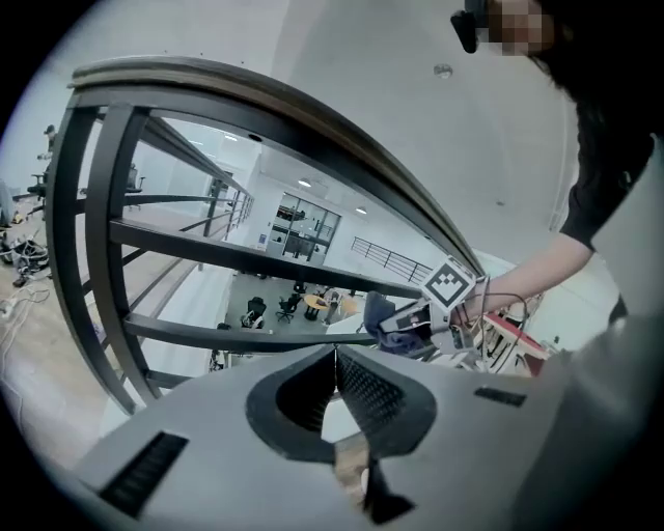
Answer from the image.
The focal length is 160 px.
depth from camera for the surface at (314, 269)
approx. 275 millimetres
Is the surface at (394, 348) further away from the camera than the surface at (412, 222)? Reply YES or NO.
NO
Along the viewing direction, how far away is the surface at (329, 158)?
approx. 210 millimetres
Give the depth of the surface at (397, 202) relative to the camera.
approx. 297 millimetres
